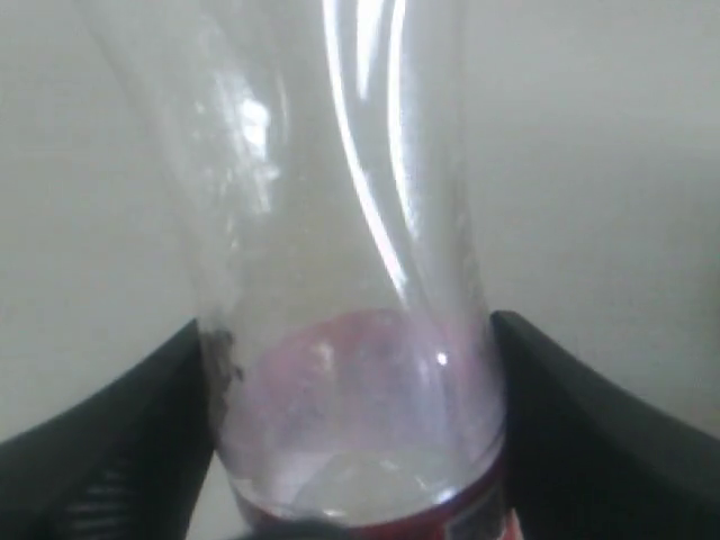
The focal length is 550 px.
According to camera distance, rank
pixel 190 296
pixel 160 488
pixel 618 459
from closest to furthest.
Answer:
pixel 618 459 → pixel 160 488 → pixel 190 296

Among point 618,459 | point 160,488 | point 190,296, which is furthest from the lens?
point 190,296

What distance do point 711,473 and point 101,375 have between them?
1.196ft

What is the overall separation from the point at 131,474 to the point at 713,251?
1.400 ft

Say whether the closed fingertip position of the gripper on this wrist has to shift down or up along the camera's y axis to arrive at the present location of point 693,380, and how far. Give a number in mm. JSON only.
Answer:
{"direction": "down", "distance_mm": 62}

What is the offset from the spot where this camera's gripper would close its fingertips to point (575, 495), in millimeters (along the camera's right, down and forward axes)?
(30, 5, -37)

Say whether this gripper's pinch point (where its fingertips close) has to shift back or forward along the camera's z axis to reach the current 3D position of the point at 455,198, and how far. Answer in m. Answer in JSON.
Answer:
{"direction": "forward", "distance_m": 0.266}

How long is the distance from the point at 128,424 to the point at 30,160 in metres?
0.356

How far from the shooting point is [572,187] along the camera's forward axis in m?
0.396

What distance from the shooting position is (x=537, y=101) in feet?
1.315

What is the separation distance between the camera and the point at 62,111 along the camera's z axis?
0.381 m

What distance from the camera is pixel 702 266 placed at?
396 millimetres

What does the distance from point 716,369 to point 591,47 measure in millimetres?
244

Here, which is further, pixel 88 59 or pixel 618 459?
pixel 88 59

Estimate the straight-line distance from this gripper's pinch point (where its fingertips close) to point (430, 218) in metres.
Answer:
0.272

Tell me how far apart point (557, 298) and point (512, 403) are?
29.9 cm

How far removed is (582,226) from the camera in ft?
1.293

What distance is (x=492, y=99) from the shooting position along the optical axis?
39.9cm

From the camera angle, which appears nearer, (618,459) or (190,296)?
(618,459)

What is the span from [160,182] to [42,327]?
0.390 feet

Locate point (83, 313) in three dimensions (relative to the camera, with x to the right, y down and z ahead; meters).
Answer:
(-0.178, 0.044, 0.362)

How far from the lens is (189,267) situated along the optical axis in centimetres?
37.1

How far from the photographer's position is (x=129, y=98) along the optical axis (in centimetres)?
38.4

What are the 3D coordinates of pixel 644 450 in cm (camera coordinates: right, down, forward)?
(3.4, 2.4, 6.6)

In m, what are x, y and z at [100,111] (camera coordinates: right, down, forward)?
(-0.176, -0.091, 0.383)

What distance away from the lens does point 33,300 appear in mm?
361
